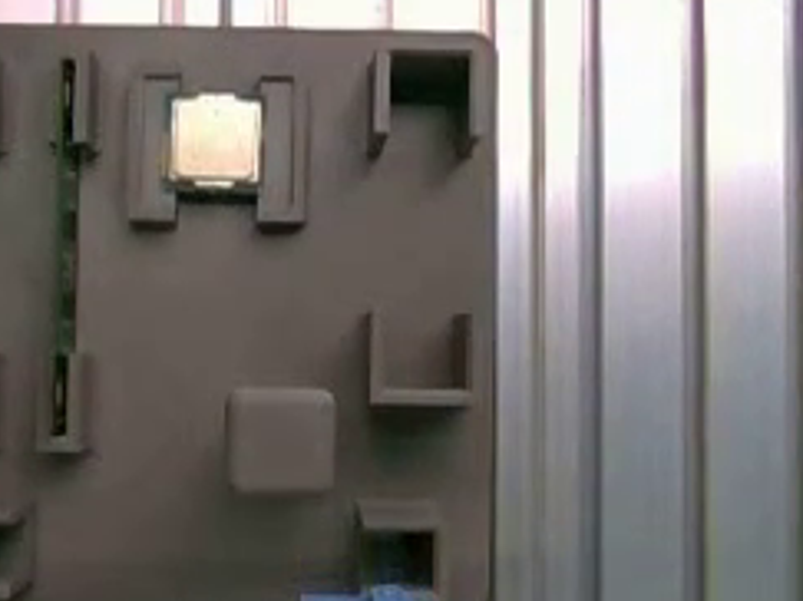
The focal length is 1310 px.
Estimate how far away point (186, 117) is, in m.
0.47
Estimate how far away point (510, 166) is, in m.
0.49
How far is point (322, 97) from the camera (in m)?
0.48
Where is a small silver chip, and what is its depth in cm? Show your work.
Position in the image: (216, 127)
Edges: (216, 94), (216, 189)
Apparent span = 189 − 94 = 95 px
Physical span ≈ 3.5 cm
Distance = focal length × physical span ÷ apparent span = 1310 × 3.5 ÷ 95 = 48.3 cm
